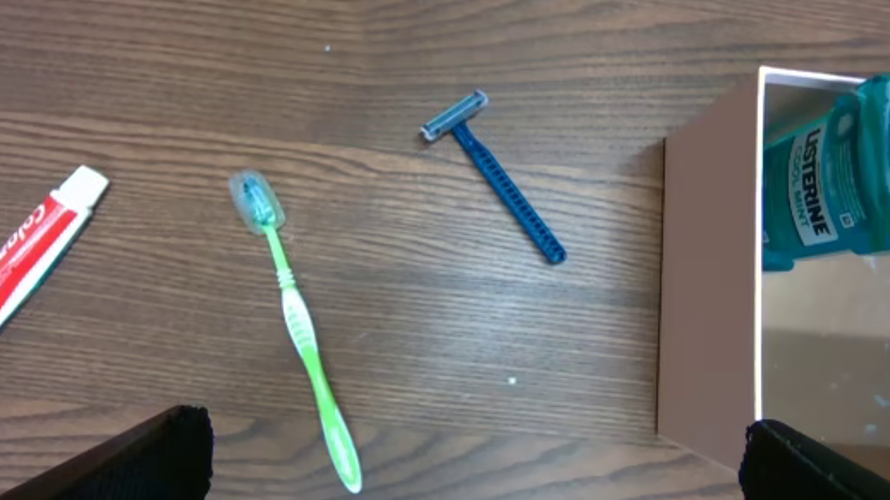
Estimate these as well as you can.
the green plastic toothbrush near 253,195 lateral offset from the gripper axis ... left 12.0 centimeters
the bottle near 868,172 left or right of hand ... right
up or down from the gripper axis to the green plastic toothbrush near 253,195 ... down
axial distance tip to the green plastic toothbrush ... 21.4 centimeters
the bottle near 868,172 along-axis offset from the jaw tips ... 14.4 centimeters
